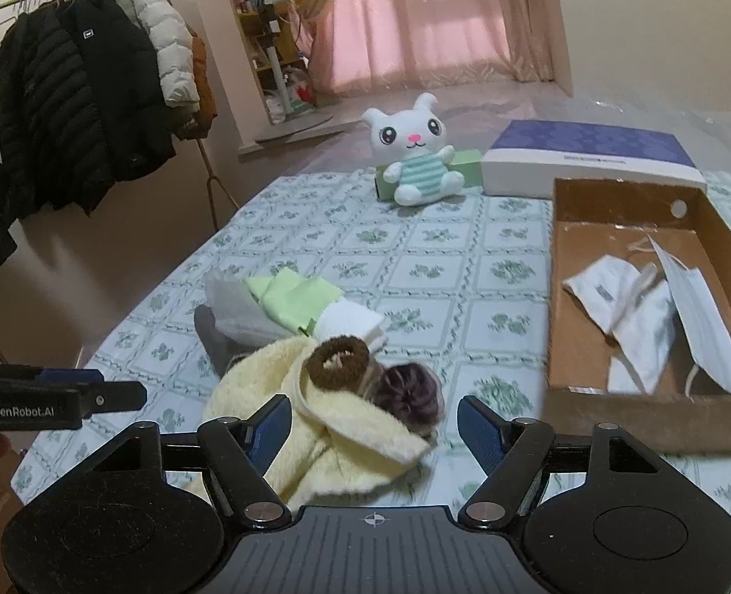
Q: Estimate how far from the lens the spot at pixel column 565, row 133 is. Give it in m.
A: 0.575 metres.
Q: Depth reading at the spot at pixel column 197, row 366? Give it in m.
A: 0.398 metres.
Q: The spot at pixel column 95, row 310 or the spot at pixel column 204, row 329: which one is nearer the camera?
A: The spot at pixel column 204, row 329.
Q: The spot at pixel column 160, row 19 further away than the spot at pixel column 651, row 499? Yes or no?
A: Yes.
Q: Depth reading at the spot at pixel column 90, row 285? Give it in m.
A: 1.181 metres.
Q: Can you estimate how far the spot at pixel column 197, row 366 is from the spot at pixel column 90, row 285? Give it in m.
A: 1.176 metres.
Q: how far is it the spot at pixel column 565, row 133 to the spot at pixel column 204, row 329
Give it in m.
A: 0.655 metres.
